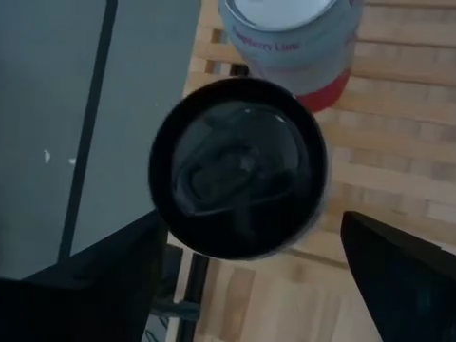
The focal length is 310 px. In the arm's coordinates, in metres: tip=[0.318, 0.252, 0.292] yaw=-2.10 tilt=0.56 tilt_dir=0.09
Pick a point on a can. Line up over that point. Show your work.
Can: at (291, 34)
Going straight down, the gripper lands at: (263, 227)
Gap right in the image ≈ 0.010 m
Gap up in the image ≈ 0.078 m
Image right, in the arm's axes = (cos(yaw), sin(yaw)) = (cos(-2.10), sin(-2.10)) = (-0.505, -0.863)
Image up, in the arm's axes = (-sin(yaw), cos(yaw)) = (0.863, -0.505)
Move = gap right × image right + gap up × image up = 0.010 × (-0.505, -0.863) + 0.078 × (0.863, -0.505) = (0.062, -0.048) m
Goal = tip + move = (0.318, 0.252) + (0.062, -0.048) = (0.380, 0.204) m
Length of the move = √(0.062² + (-0.048)²) = 0.078 m
Lined up before moving (within 0.02 m)? 0.078 ≥ 0.02, so no
